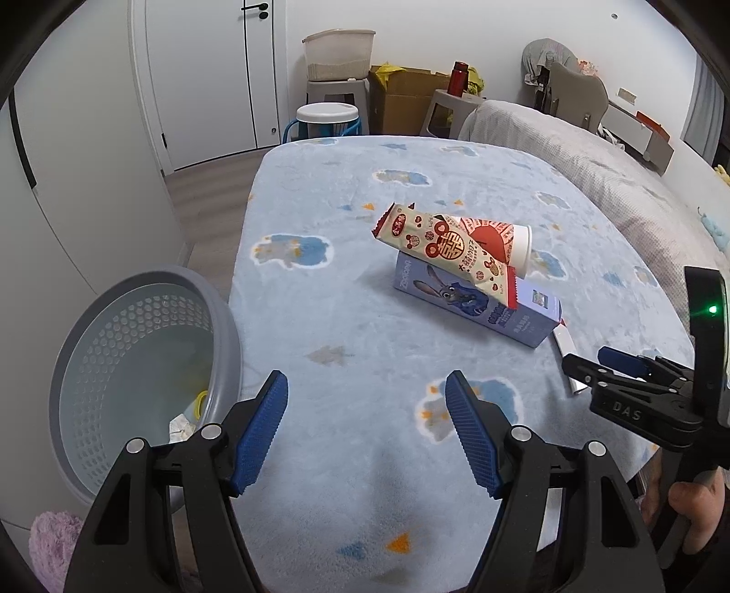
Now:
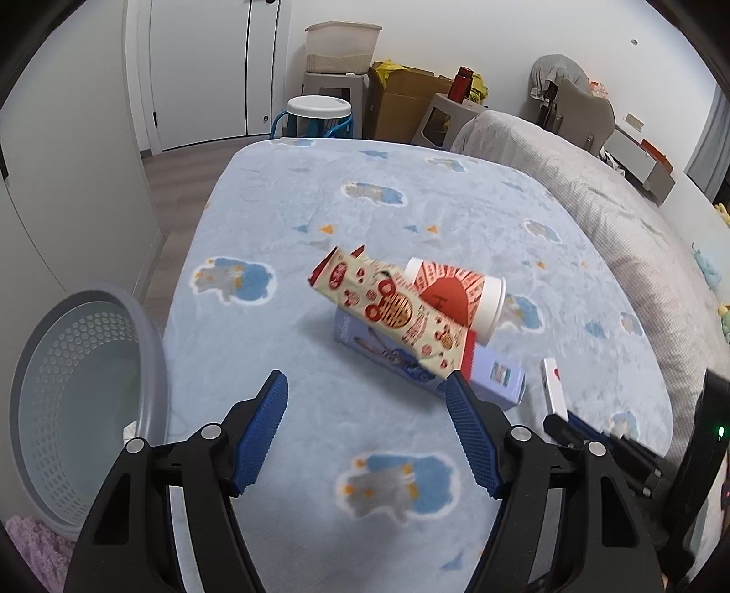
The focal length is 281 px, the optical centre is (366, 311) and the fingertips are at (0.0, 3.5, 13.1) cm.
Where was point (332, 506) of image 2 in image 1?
[414, 432]
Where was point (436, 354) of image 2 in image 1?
[488, 279]
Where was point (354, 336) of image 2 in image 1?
[414, 279]
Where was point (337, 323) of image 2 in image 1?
[398, 270]
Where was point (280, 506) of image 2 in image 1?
[364, 438]
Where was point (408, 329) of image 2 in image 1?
[463, 259]
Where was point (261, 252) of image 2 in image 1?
[314, 227]
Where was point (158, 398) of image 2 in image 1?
[232, 352]
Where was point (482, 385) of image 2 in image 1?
[527, 307]
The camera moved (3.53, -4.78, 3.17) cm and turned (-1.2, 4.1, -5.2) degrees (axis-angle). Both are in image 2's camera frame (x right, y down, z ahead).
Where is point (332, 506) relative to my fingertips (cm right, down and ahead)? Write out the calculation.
Match in image 1: (414, 432)
Lens distortion: too large to triangulate
Estimated depth ≈ 15.4 cm
Right of the camera ≈ -2.2 cm
Down from the camera ≈ 13.0 cm
From the fingertips = (right, down, depth) - fingertips = (-2.2, 13.0, 15.4) - (0.0, 3.5, 13.1) = (-2.2, 9.5, 2.3) cm
Is that point where the fingertips would close? no
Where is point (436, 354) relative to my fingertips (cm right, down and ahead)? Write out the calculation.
Match in image 1: (488, 279)
Lens distortion: small
Without the rotation = (488, 279) rotated by (1.2, -4.1, 5.2) degrees = (468, 284)
Disparity in y = 284 - 354 = -70 px
Pixels from centre = 284 - 311 = -27 px
Depth = (focal length * move down - pixels from centre * move ahead) / disparity = (281 * (-4.78) - (-27) * 3.17) / (-70) = (-1343.18 - (-85.59)) / (-70) = -1257.59 / (-70) = 18.0 cm
Right of the camera ≈ 4.6 cm
Down from the camera ≈ 2.8 cm
From the fingertips = (right, down, depth) - fingertips = (4.6, 2.8, 18.0) - (0.0, 3.5, 13.1) = (4.6, -0.7, 4.9) cm
Is that point where the fingertips would close? no
